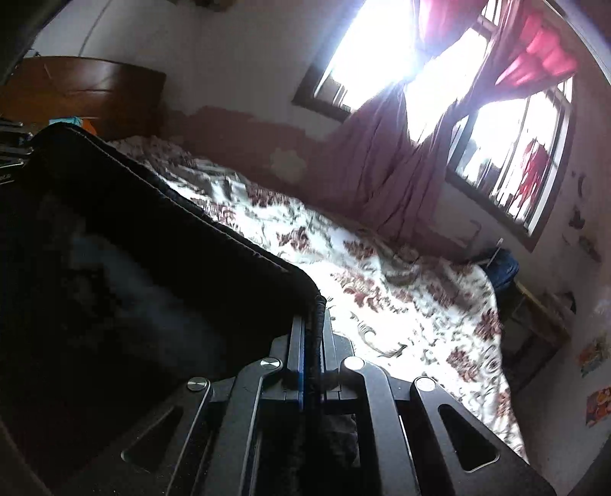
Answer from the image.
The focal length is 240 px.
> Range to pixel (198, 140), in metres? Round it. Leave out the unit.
1.12
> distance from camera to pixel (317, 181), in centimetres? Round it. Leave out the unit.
112
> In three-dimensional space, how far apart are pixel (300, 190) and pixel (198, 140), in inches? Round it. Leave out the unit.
27
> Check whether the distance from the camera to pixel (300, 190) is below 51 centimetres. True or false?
False
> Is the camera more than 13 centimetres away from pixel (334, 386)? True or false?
False
